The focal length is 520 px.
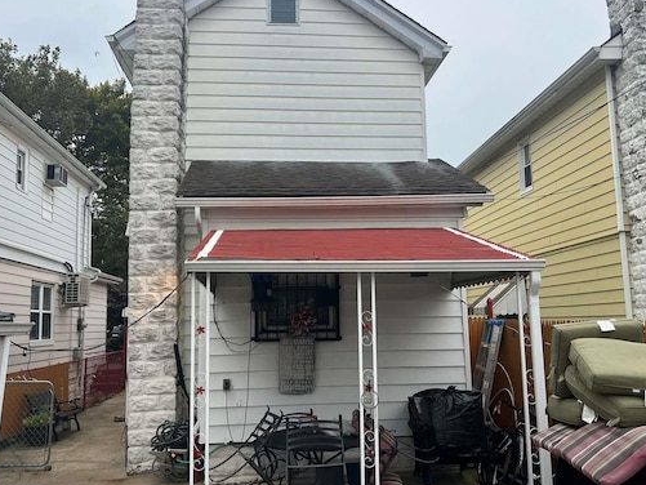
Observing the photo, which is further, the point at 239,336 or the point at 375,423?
the point at 239,336

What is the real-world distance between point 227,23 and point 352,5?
196 centimetres

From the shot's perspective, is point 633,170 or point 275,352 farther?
point 633,170

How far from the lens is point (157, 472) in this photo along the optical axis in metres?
6.32

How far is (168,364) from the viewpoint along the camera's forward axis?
6.56m

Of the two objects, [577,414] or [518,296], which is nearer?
[577,414]

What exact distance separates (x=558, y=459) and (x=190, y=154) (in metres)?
5.95

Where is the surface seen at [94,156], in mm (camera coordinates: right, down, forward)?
(-11678, -4388, 26409)

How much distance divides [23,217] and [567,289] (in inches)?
430

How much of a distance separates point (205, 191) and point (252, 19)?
130 inches

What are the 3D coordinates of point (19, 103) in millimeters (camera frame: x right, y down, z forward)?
(-12050, -5512, 20478)

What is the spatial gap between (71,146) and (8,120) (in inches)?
660

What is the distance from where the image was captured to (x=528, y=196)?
1133cm

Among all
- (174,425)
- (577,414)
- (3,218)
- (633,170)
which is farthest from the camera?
(3,218)

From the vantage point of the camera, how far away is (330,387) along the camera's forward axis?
649cm

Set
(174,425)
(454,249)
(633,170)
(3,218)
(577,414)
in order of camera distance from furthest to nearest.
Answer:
(3,218) > (633,170) > (174,425) > (454,249) > (577,414)

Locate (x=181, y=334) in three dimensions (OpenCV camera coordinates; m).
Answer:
(-1.89, 1.23, 6.90)

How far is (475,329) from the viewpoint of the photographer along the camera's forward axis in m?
7.88

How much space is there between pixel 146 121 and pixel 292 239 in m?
2.84

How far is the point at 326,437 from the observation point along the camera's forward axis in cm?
508

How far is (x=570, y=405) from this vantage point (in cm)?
411

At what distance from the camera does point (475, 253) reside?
5.07m

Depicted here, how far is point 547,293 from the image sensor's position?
34.7ft
